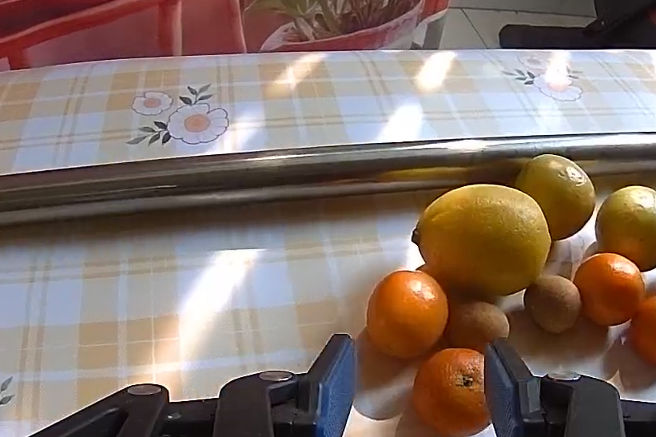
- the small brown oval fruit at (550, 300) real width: 3 cm.
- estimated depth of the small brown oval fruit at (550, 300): 28 cm.
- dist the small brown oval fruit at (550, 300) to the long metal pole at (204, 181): 18 cm.
